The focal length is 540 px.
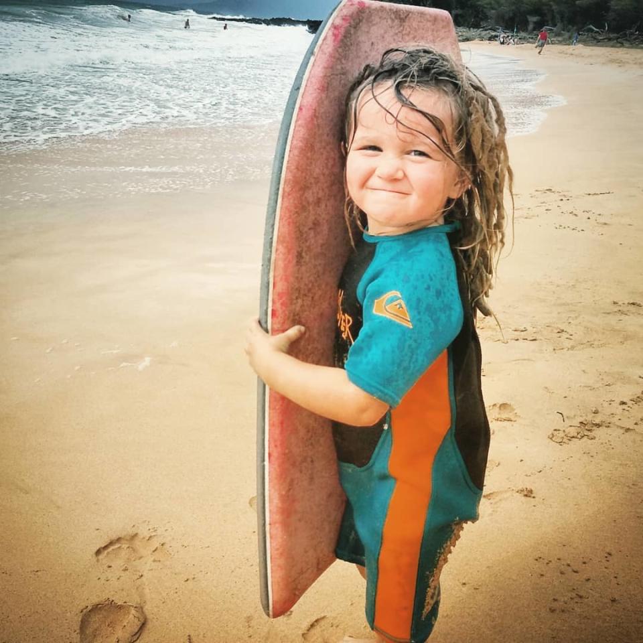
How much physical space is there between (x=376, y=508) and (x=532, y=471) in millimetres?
1226

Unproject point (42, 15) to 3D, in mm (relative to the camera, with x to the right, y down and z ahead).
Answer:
(-11892, -13063, 22828)

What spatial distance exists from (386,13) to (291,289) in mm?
609

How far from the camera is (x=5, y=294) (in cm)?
333

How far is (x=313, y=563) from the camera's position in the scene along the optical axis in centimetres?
130

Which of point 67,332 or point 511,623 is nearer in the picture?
point 511,623

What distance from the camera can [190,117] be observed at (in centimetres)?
898

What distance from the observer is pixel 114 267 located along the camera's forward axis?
3.76 metres

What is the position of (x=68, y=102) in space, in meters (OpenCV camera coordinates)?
(-4.42, -3.82, 9.36)

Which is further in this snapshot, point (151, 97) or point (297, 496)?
point (151, 97)

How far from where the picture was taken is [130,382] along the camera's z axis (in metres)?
2.59

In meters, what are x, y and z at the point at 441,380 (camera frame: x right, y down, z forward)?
(0.23, 0.11, 1.02)

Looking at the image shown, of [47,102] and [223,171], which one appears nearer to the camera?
[223,171]

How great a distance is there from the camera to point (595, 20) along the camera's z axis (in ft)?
145

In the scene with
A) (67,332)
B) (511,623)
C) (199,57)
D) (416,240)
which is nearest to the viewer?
(416,240)

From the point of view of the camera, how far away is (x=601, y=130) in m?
8.48

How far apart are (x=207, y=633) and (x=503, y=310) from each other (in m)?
2.42

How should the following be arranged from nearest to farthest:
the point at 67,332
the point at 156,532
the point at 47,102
1. the point at 156,532
2. the point at 67,332
3. the point at 47,102

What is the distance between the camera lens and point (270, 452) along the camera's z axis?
3.80 feet

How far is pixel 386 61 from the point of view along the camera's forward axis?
101 cm

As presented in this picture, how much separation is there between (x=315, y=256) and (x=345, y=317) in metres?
0.14

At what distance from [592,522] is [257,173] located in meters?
5.18

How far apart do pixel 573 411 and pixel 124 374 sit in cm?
211
